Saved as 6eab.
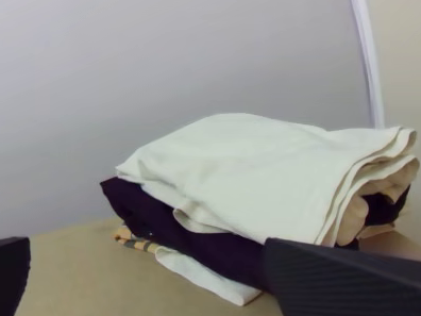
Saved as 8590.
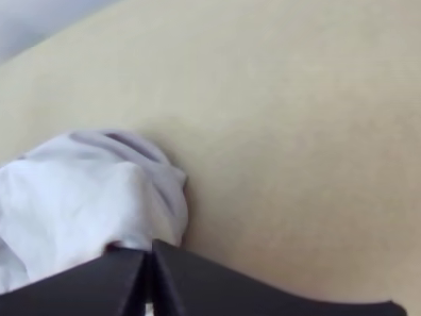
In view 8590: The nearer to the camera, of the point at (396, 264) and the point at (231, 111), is the point at (396, 264).
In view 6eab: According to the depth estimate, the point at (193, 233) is 13.6 inches from the camera.
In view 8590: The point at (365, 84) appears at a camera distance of 9.0 inches.
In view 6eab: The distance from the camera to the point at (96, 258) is 16.7 inches.
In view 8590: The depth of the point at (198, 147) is 11.3 inches.
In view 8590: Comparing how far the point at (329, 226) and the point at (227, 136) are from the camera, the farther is the point at (227, 136).
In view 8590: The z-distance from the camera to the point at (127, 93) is 14.3 inches.
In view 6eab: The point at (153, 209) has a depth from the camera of 15.4 inches.
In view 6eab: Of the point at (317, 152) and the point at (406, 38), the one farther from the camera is the point at (406, 38).
